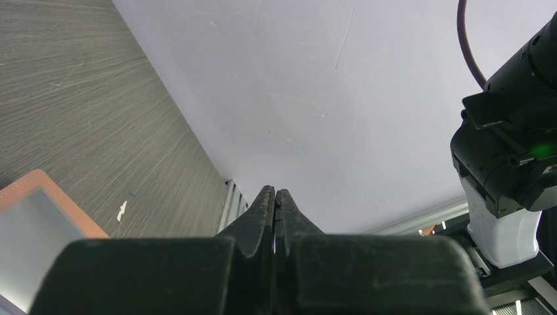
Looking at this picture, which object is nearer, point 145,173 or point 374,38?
point 145,173

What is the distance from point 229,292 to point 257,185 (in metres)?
0.627

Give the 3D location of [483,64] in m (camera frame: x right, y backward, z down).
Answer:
(0.407, -0.558, -0.189)

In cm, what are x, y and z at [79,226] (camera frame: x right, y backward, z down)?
(-16.2, -23.0, 5.5)

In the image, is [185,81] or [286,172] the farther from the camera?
[286,172]

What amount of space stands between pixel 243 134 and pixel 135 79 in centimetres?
23.2

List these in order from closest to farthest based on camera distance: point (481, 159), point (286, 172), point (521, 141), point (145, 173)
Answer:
1. point (521, 141)
2. point (481, 159)
3. point (145, 173)
4. point (286, 172)

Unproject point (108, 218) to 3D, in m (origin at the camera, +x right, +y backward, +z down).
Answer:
(-0.170, -0.282, 0.059)

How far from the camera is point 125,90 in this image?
0.400 m

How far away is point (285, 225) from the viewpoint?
0.091 meters

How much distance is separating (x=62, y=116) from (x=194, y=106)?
297mm

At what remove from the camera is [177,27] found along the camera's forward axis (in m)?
0.506

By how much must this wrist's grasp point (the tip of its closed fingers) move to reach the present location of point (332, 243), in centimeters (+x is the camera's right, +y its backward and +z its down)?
(0.9, 11.6, -0.8)

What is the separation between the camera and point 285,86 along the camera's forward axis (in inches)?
22.13

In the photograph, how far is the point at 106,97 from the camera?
1.158ft

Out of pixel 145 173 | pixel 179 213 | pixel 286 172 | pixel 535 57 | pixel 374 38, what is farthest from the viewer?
pixel 286 172

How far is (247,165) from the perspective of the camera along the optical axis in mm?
636

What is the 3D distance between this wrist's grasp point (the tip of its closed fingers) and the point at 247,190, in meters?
0.524

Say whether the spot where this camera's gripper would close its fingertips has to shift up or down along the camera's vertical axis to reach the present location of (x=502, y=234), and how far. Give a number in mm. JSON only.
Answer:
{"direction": "down", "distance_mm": 63}

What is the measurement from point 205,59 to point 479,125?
46.1 cm

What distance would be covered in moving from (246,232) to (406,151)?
24.58 inches

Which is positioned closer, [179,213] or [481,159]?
[481,159]

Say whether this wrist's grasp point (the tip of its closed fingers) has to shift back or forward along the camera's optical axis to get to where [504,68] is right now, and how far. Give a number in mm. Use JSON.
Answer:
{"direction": "forward", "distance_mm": 45}

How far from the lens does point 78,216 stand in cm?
22.7

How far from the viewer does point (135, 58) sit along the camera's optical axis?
45.9 centimetres

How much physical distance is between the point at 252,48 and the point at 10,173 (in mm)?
414

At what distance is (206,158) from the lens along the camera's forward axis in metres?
0.569
